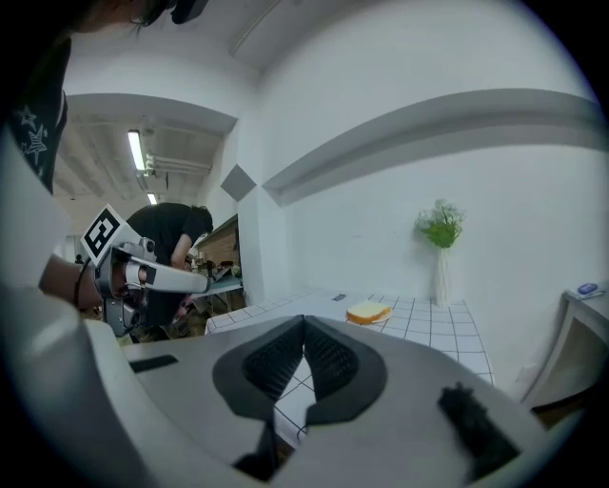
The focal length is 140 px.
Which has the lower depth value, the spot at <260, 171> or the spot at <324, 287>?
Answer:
The spot at <324, 287>.
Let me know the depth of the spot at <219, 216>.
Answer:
Approx. 73.9 inches.
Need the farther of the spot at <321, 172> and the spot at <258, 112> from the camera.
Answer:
The spot at <258, 112>.
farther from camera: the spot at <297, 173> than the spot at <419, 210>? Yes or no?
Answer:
Yes.
